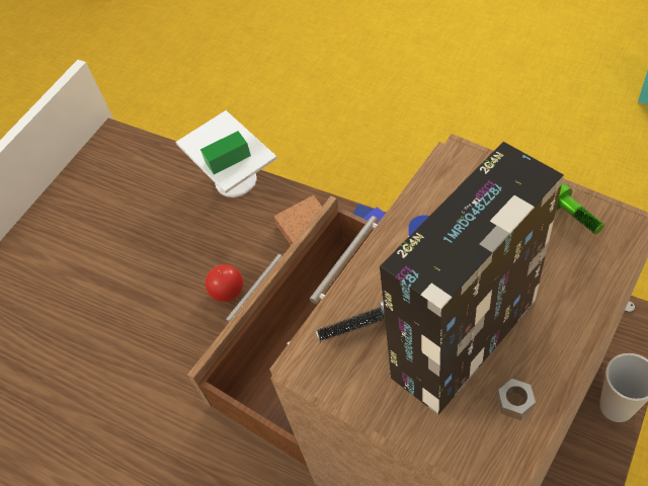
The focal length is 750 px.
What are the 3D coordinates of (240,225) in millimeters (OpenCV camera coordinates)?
(-150, -32, 1360)

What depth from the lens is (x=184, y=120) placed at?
265.0 cm

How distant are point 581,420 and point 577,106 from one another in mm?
1640

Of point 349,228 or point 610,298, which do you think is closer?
point 610,298

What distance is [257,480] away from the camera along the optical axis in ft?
3.583

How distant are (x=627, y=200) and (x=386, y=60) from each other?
0.995 metres

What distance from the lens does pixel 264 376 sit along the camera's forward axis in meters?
1.172

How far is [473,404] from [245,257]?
2.161ft

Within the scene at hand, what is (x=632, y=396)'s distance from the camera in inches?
42.49

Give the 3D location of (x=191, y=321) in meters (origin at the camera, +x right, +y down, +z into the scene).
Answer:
(-0.219, 0.130, 1.258)

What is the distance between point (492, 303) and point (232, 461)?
23.38 inches

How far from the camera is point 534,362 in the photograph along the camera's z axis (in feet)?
2.485

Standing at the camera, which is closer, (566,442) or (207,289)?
(566,442)

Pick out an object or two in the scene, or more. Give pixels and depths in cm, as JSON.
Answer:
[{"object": "nut", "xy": [519, 390], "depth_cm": 73.4}, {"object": "bolt", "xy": [578, 211], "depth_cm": 83.2}, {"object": "block", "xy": [226, 152], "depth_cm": 129.2}]

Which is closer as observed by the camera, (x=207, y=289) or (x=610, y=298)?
(x=610, y=298)

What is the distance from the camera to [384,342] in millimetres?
791

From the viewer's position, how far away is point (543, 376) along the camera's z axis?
0.748 metres

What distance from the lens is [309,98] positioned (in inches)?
104.08
